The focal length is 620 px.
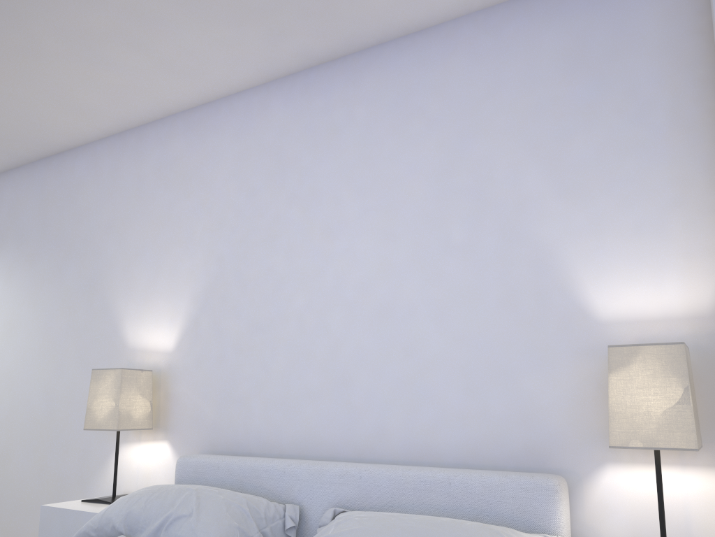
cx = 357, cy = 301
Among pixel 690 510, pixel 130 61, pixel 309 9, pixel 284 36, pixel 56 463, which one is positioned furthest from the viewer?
pixel 56 463

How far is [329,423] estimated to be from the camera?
2428mm

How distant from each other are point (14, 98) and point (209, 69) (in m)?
1.06

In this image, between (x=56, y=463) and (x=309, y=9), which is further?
(x=56, y=463)

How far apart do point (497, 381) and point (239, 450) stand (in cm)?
117

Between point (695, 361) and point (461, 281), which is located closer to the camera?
point (695, 361)

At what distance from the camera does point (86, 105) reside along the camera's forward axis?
3.10 meters

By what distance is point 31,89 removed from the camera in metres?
2.95

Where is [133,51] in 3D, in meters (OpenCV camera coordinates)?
(-0.95, -1.06, 2.63)

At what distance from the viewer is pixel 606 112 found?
2045 millimetres

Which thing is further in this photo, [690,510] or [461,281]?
[461,281]

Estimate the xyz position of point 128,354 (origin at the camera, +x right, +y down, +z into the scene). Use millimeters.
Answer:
(-1147, 262, 3100)

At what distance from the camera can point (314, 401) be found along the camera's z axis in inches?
97.6

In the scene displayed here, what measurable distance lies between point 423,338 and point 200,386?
1.13 m

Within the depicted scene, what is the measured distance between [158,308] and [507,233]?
176cm

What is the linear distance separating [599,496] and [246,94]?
7.48 feet

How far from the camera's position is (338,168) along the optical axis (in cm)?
259

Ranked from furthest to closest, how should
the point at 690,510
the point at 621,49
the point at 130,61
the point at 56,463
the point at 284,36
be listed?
the point at 56,463 → the point at 130,61 → the point at 284,36 → the point at 621,49 → the point at 690,510

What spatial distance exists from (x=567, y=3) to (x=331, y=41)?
0.93 meters

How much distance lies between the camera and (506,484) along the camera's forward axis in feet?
6.14

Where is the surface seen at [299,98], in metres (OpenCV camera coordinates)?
(-0.26, -0.91, 2.76)

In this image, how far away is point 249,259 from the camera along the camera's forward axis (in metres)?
2.77

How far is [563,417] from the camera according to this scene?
1.98m
